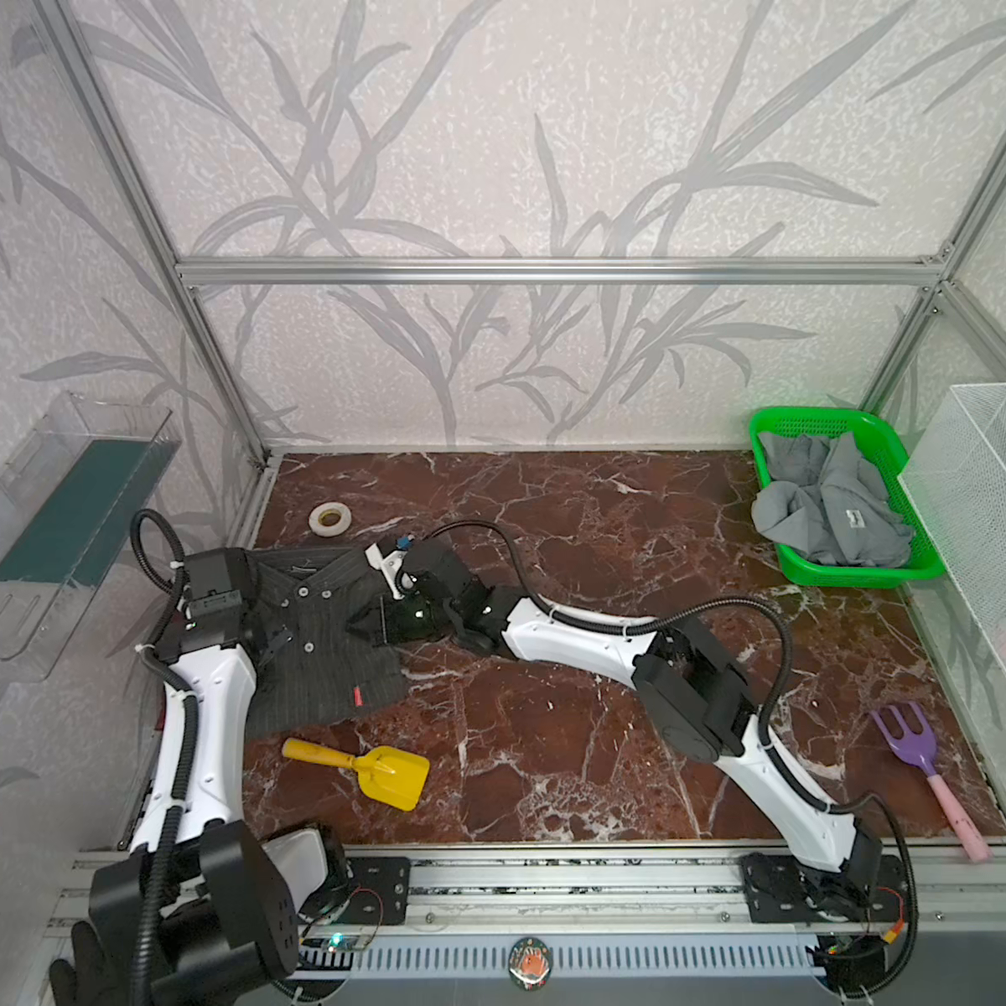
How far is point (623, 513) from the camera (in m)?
1.152
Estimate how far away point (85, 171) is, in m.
0.807
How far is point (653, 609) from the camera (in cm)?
101.8
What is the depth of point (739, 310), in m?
1.061
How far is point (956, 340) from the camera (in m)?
0.985
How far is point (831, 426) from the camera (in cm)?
119.9
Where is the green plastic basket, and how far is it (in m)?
(838, 509), 1.048 m
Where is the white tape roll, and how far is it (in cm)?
(332, 518), 113.2 cm
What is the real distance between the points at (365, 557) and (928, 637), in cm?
92.7
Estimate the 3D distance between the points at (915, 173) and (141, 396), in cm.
117.7
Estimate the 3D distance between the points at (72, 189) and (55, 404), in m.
0.275
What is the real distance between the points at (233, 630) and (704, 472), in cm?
91.9
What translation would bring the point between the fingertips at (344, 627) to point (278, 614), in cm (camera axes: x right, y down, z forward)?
-8.8, -2.0, -1.2
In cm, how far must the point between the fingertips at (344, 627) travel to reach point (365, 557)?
10.5
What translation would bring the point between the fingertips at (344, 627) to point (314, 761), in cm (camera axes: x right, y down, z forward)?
-3.6, 18.1, -1.8
